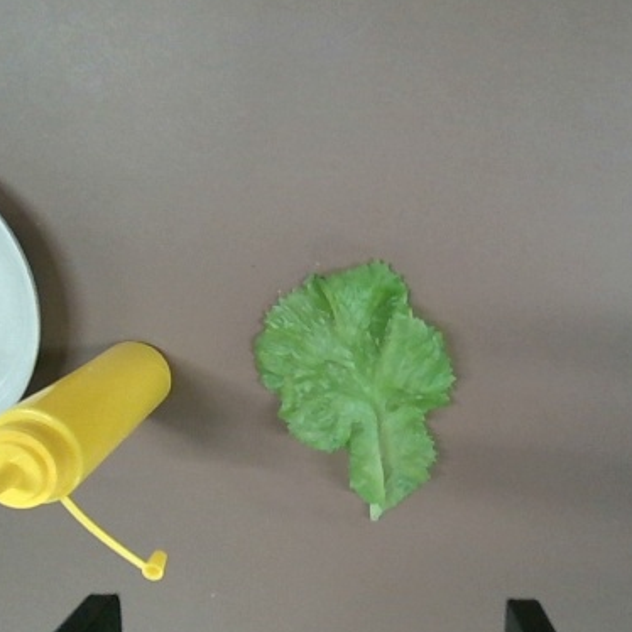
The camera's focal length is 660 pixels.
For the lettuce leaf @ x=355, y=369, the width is 11 centimetres.
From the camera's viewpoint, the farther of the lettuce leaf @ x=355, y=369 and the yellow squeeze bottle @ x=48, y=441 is the lettuce leaf.
